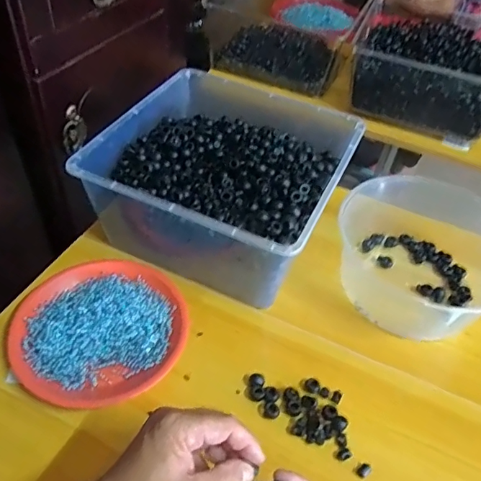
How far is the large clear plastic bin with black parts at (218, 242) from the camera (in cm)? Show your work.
Edges: (79, 149), (306, 246)
Real size ≈ 34.7 cm
Apparent size = √((306 − 79)² + (246 − 149)²) = 247 px
Focal length ≈ 470 px
Depth = focal length × real size / apparent size = 470 × 34.7 / 247 = 66.0 cm
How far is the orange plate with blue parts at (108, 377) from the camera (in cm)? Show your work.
Edges: (6, 333), (187, 333)
Real size ≈ 21.1 cm
Apparent size = 187 − 6 = 181 px
Depth = focal length × real size / apparent size = 470 × 21.1 / 181 = 54.8 cm
